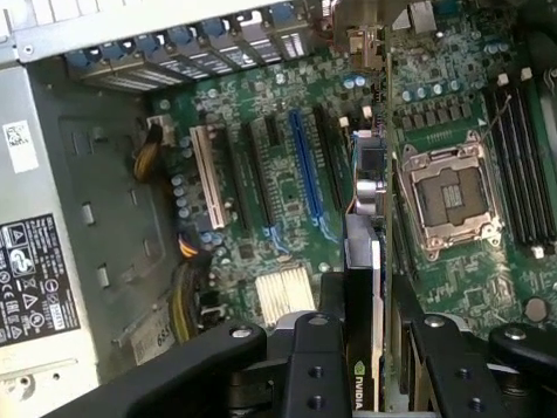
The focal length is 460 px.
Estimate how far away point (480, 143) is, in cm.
39.3
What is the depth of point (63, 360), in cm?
25.0
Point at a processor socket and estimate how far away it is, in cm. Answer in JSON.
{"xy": [447, 182], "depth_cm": 39.2}
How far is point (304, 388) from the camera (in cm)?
8.3
